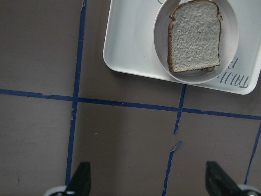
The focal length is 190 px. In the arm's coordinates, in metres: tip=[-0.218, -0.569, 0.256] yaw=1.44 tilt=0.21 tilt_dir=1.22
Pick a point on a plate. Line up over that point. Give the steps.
Plate: at (160, 41)
Going straight down, the gripper lands at: (113, 106)
Error right in the image ~ 0.106 m
Error up in the image ~ 0.139 m
Image right, in the arm's axes = (cos(yaw), sin(yaw)) = (cos(1.44), sin(1.44)) = (0.130, 0.991)
Image up, in the arm's axes = (-sin(yaw), cos(yaw)) = (-0.991, 0.130)
Move = error right * image right + error up * image up = 0.106 * (0.130, 0.991) + 0.139 * (-0.991, 0.130) = (-0.124, 0.123) m
New position = tip + move = (-0.218, -0.569) + (-0.124, 0.123) = (-0.342, -0.446) m
Length of the move = sqrt((-0.124)**2 + 0.123**2) = 0.175 m
Lined up already (within 0.02 m)? 0.175 >= 0.02, so no
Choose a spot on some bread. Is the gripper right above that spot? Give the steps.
Bread: at (195, 36)
Going straight down, the gripper lands at: (113, 106)
Error right in the image ~ 0.170 m
Error up in the image ~ 0.143 m
Image right, in the arm's axes = (cos(yaw), sin(yaw)) = (cos(1.44), sin(1.44)) = (0.130, 0.991)
Image up, in the arm's axes = (-sin(yaw), cos(yaw)) = (-0.991, 0.130)
Move = error right * image right + error up * image up = 0.170 * (0.130, 0.991) + 0.143 * (-0.991, 0.130) = (-0.120, 0.187) m
New position = tip + move = (-0.218, -0.569) + (-0.120, 0.187) = (-0.338, -0.382) m
Length of the move = sqrt((-0.120)**2 + 0.187**2) = 0.222 m
Lined up (within 0.02 m)? 0.222 >= 0.02, so no
